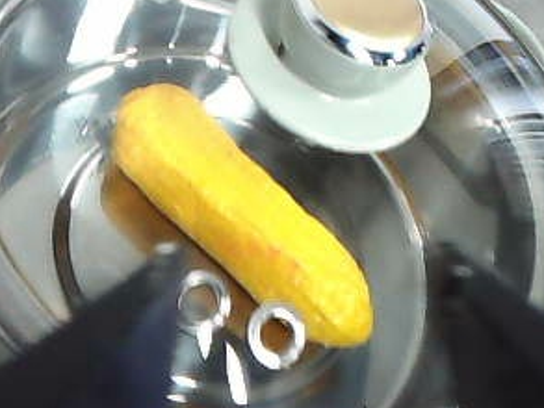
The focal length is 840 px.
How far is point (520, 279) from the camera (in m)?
0.32
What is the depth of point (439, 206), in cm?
38.6
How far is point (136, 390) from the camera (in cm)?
10.5
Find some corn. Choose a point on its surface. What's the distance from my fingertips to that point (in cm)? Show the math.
Where the fingertips would meet: at (308, 273), depth ≈ 13.3 cm
Corn: at (242, 210), depth ≈ 32.6 cm
Ahead = object depth − fingertip depth = 32.6 − 13.3 = 19.3 cm
Right of the fingertips ≈ -2.6 cm
Down from the fingertips ≈ 1.5 cm
Straight-line distance = √(ahead² + right² + down²) = √(19.3² + (-2.6)² + 1.5²) = 19.5 cm
